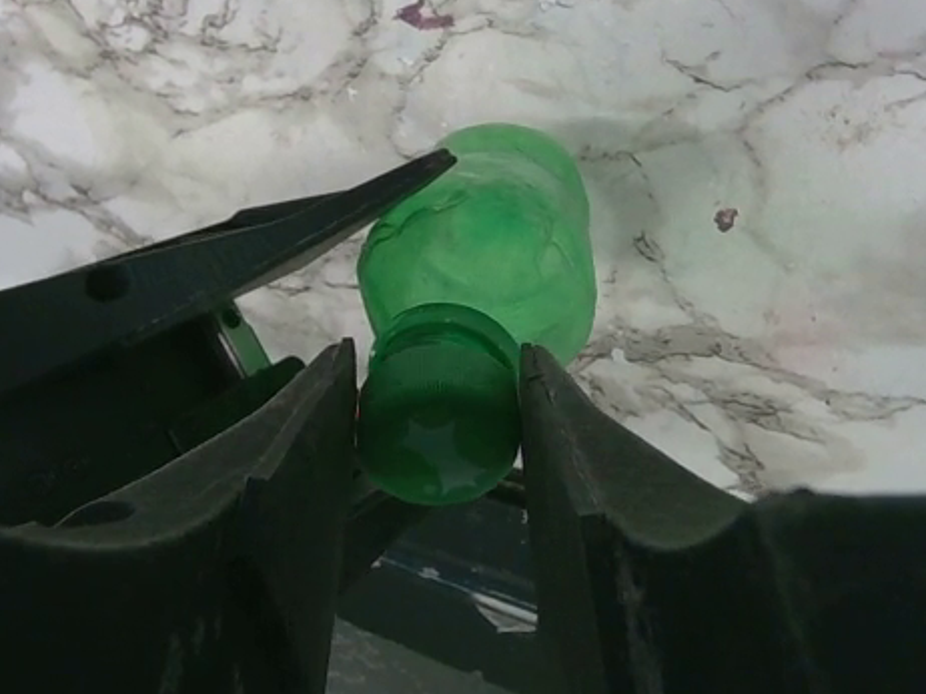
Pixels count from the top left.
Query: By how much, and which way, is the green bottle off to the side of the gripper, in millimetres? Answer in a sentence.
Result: The side-to-side move that centers the gripper on the green bottle is 7 mm right.
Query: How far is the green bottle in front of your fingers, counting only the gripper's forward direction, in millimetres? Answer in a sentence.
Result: Moving straight along its axis, the tool tip reaches the level of the green bottle after 34 mm.
